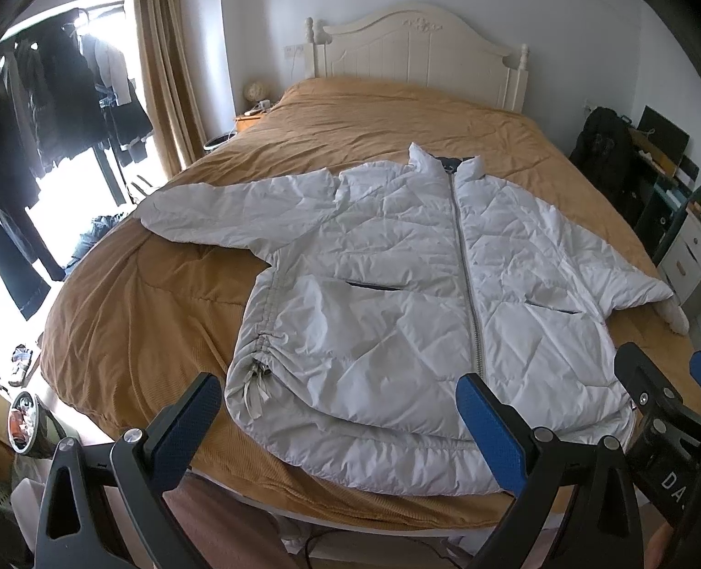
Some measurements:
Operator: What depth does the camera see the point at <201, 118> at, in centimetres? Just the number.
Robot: 184.4
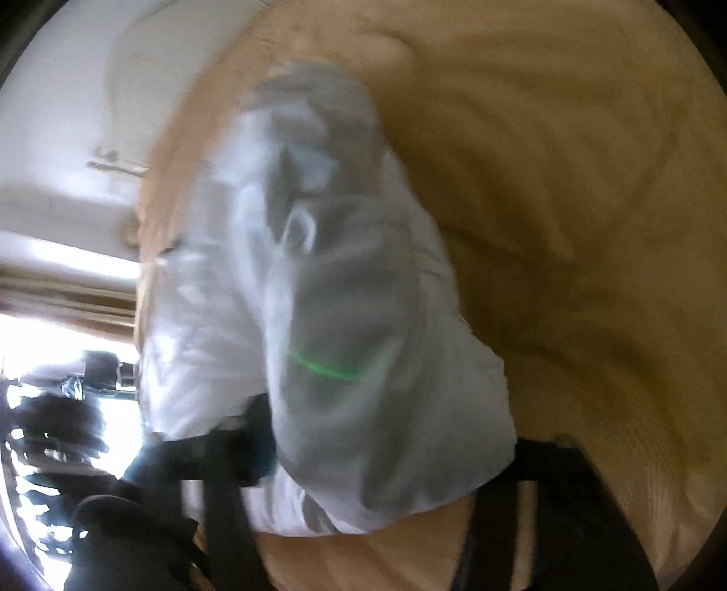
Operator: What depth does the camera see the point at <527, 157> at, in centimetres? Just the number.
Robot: 8.5
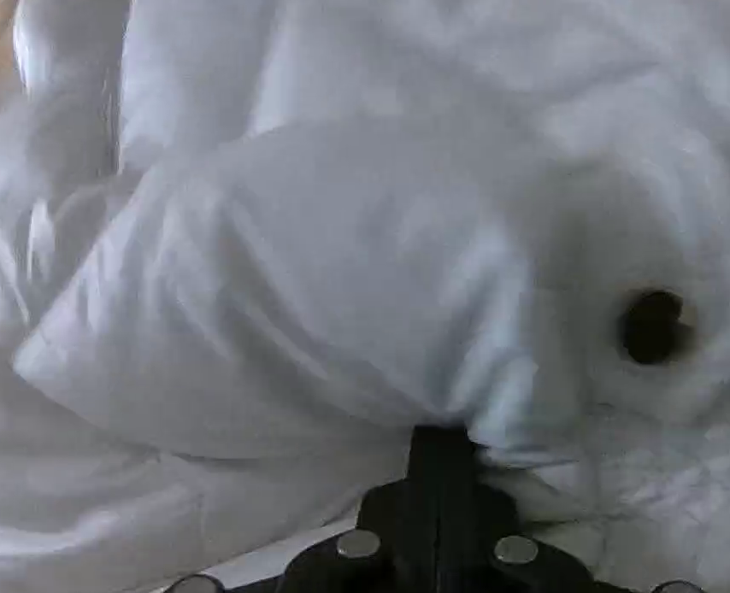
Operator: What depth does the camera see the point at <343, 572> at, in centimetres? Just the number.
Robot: 7.2
